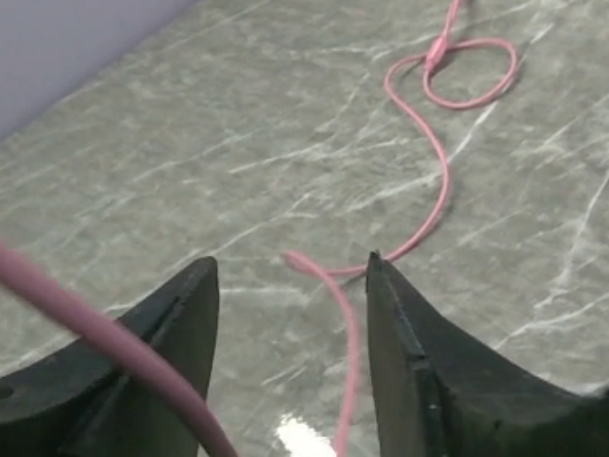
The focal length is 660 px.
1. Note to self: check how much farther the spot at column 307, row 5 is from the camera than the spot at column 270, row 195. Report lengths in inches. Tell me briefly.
By about 7.8 inches.
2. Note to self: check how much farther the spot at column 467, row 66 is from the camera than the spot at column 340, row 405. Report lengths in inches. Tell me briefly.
By about 7.0 inches.
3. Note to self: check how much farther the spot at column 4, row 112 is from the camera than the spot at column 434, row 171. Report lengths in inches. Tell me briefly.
By about 9.8 inches.
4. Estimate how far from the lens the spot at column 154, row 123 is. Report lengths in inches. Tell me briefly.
Close to 25.9 inches.
